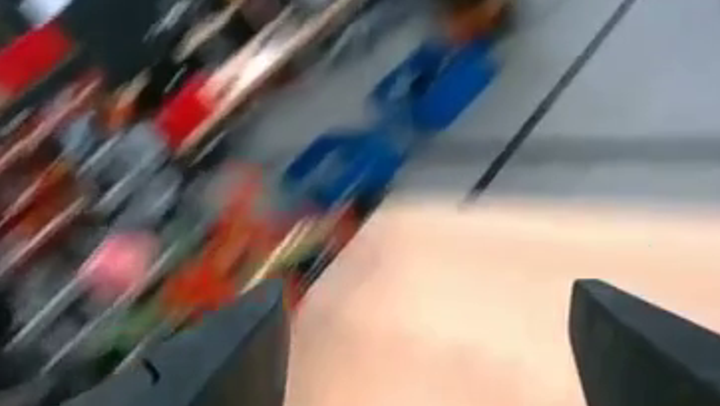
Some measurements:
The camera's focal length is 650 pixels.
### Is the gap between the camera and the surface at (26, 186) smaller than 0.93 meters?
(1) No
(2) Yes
1

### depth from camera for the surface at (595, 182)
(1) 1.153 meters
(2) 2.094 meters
2

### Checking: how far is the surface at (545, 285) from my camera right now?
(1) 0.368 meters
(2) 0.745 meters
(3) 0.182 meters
1

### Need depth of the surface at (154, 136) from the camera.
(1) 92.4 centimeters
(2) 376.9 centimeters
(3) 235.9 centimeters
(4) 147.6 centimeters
3

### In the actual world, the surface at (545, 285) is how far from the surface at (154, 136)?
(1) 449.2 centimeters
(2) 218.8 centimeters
2

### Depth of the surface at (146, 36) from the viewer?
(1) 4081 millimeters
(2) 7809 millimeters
1

